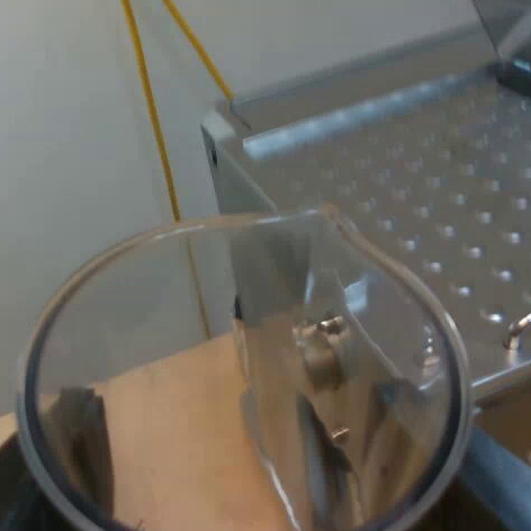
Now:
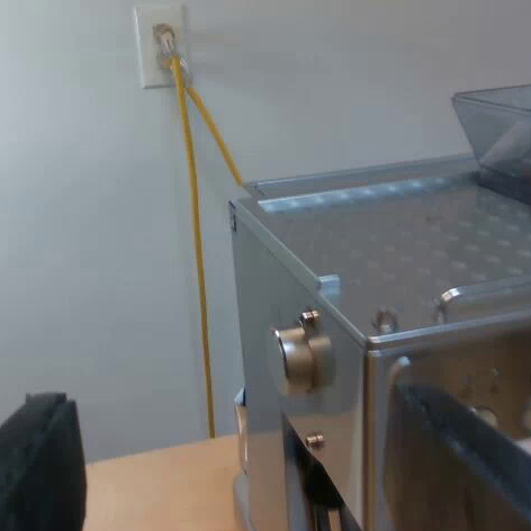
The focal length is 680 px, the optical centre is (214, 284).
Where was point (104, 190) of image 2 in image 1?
[40, 65]
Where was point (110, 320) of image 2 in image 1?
[75, 208]
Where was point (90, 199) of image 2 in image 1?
[27, 78]
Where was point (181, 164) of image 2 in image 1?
[123, 22]
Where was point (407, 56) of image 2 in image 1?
out of view
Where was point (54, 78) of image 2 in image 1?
out of view
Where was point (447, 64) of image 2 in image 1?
out of view
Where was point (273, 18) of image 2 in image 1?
out of view
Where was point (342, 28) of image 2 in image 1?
out of view
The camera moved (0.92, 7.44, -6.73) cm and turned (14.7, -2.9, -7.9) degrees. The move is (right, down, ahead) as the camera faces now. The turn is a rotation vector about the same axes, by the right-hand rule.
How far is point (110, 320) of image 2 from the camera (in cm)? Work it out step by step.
Same point in image 1: (75, 208)
Lens distortion: small
Without the rotation = (75, 208) rotated by (-14.7, 2.9, 7.9) degrees = (110, 367)
Disparity in y = 367 - 320 = 47 px
Pixels from centre = 367 - 284 = 83 px
Depth = (focal length * move down - pixels from centre * move ahead) / disparity = (680 * 7.44 - 83 * (-6.73)) / 47 = (5059.2 - (-558.59)) / 47 = 5617.79 / 47 = 119.5 cm
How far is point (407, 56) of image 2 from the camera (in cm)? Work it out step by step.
Same point in image 1: out of view, so can't triangulate
Estimated depth ~ 118.8 cm
